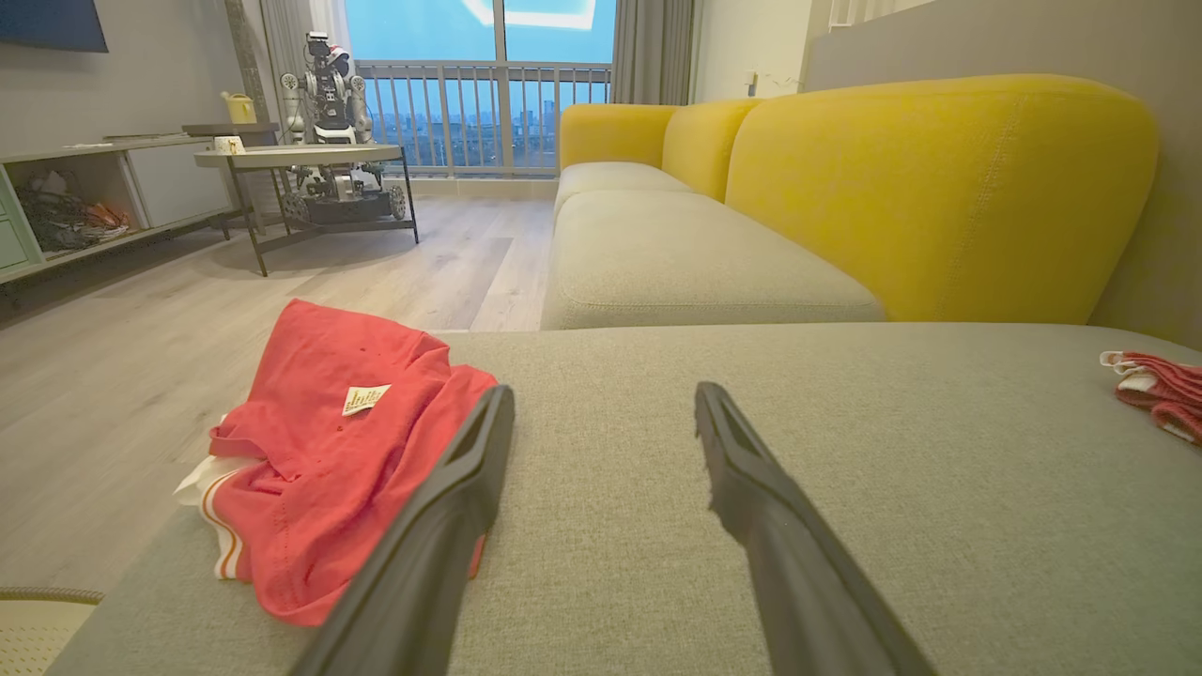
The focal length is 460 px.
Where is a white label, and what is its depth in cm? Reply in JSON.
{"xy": [361, 395], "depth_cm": 30.2}
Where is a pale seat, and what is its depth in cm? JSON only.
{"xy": [665, 259], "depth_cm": 81.2}
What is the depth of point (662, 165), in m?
2.751
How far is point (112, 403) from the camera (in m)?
1.019
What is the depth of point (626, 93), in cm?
341.8
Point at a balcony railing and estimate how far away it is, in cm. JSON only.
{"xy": [470, 114], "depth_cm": 363.6}
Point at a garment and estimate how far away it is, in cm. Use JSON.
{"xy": [306, 505], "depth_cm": 23.5}
